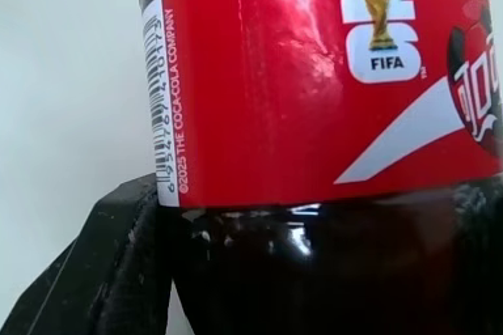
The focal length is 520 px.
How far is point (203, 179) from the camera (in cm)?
7.3
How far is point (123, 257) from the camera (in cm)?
6.8
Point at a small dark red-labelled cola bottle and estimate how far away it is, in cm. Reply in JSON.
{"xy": [332, 157], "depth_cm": 6.9}
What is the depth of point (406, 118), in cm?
7.0
